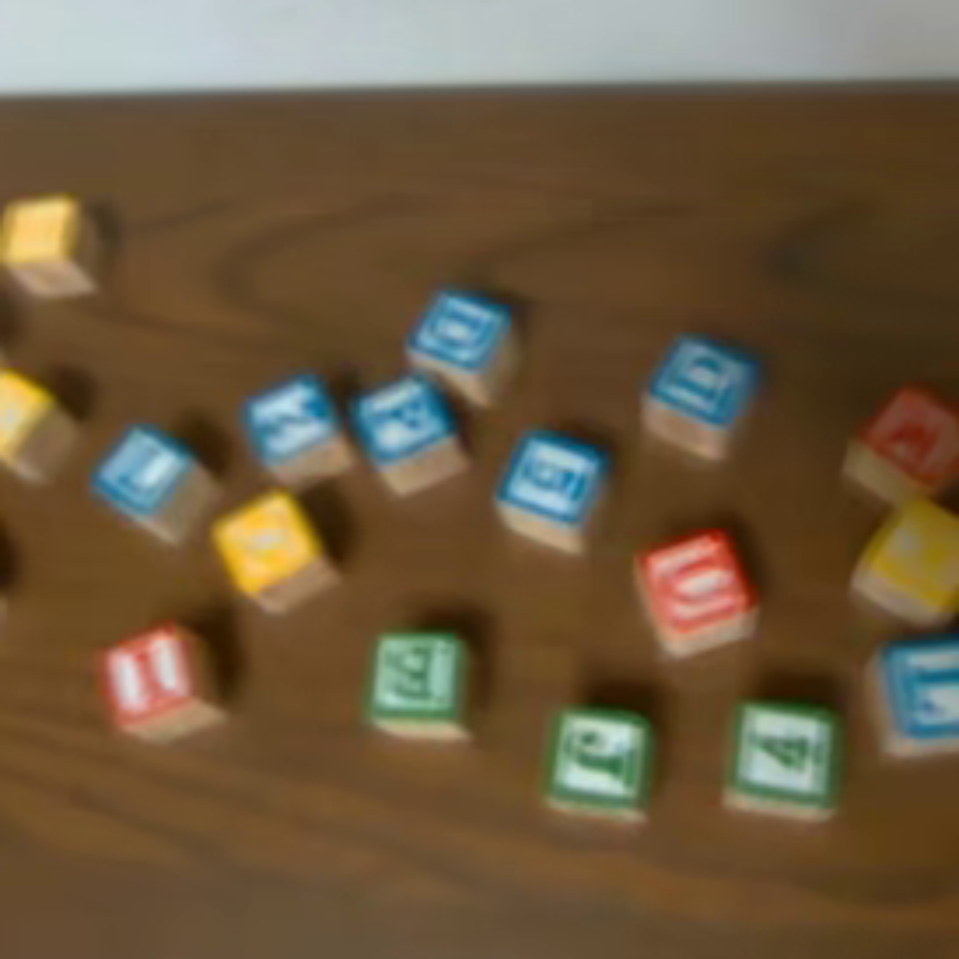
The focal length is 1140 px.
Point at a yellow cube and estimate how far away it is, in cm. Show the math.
Location: (267, 537)
Edges: (248, 505), (296, 602)
Apparent size = √((296 - 248)² + (602 - 505)²) = 108 px
True size ≈ 4.0 cm
Distance = focal length · true size / apparent size = 1140 · 4.0 / 108 = 42.2 cm
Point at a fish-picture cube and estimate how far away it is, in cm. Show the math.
Location: (925, 558)
Edges: (896, 613), (950, 515)
Apparent size = √((950 - 896)² + (613 - 515)²) = 112 px
True size ≈ 3.7 cm
Distance = focal length · true size / apparent size = 1140 · 3.7 / 112 = 37.7 cm
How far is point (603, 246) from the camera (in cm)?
48.3
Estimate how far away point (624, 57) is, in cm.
50.8
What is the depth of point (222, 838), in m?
0.400
